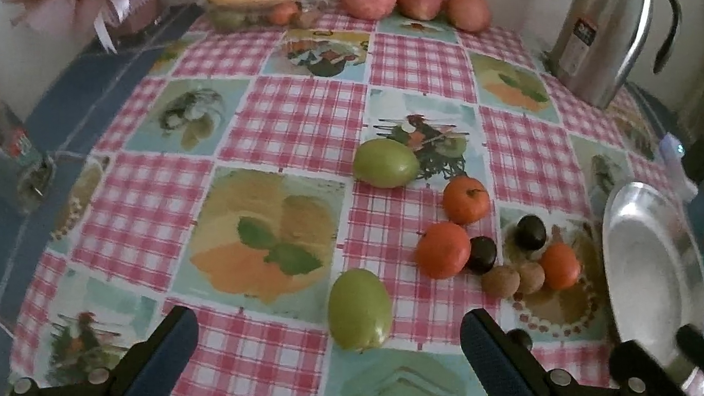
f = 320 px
Relative to the camera, the green oval fruit seen at 359,312 sits at a depth of 0.18 m.
For the green oval fruit seen at 359,312, the width is 0.04 m.
